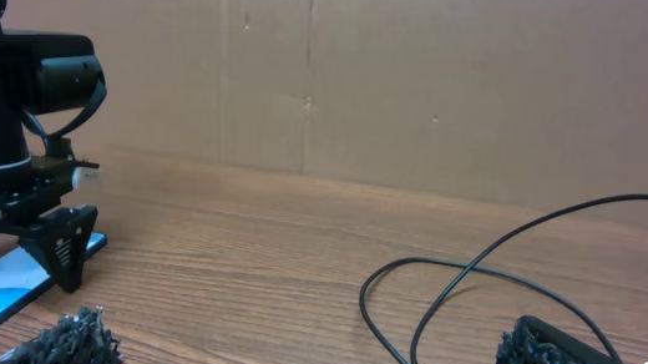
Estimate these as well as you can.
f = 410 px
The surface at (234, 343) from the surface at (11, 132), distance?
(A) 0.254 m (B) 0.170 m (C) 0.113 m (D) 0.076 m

A

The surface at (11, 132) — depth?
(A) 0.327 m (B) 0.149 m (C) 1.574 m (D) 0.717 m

A

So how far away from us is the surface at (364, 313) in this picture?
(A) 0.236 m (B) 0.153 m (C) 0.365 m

C

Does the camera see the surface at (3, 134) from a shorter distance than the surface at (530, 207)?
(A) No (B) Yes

B

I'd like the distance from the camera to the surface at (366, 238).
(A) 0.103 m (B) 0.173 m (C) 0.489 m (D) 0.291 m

C

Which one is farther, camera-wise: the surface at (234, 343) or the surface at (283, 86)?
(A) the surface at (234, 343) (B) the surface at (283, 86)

B

